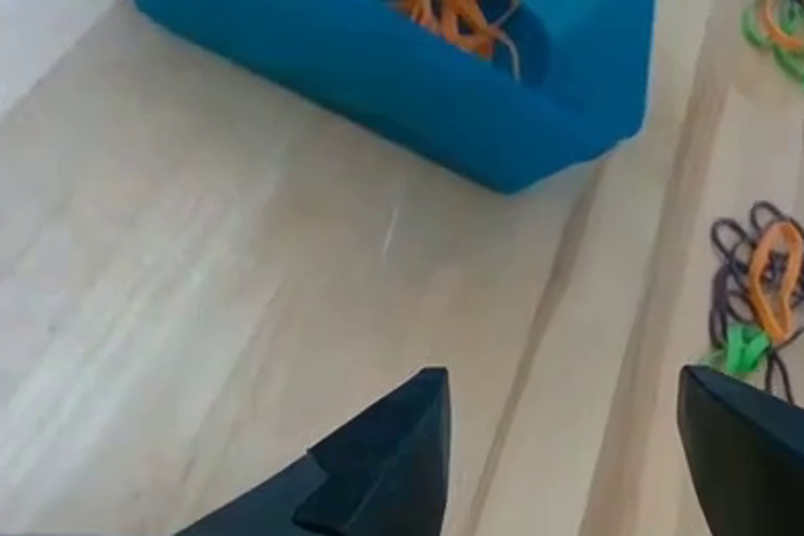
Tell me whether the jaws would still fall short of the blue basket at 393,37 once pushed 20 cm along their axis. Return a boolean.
False
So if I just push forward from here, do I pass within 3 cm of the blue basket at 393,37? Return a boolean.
False
